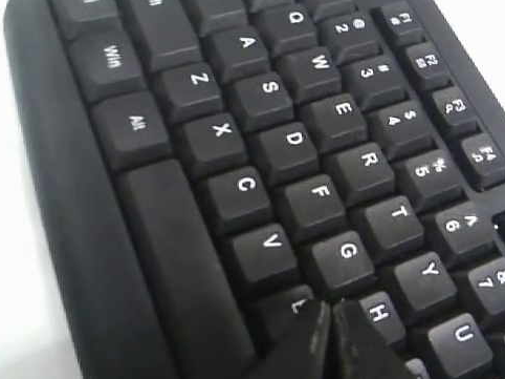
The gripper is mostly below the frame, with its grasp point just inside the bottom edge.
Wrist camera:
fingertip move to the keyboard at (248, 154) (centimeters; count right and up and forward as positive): (-2.3, 3.9, 4.8)
